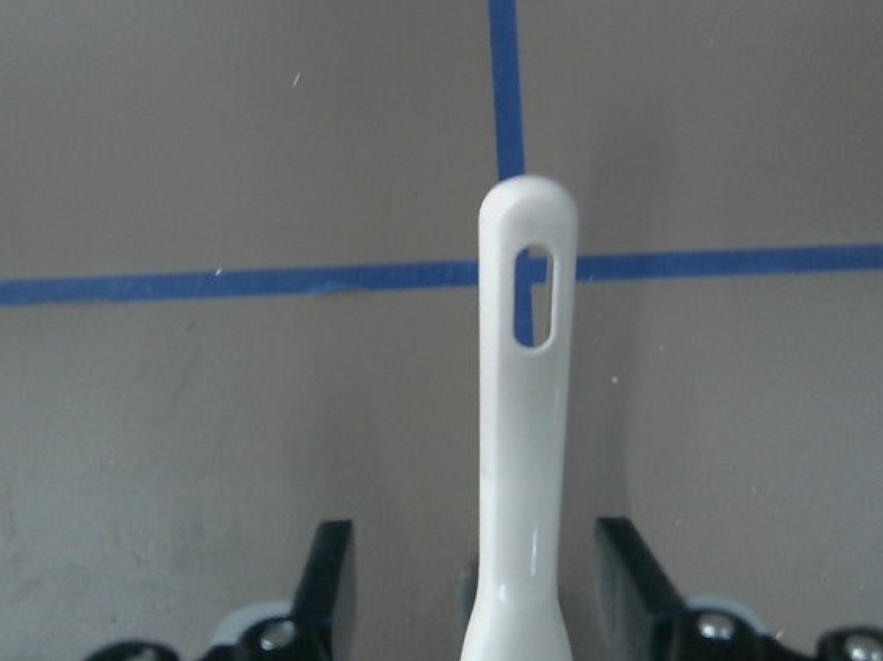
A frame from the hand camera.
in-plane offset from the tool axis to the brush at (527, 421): Right by 1.8 cm, then up by 1.8 cm.
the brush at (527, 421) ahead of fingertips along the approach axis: 5.0 cm.
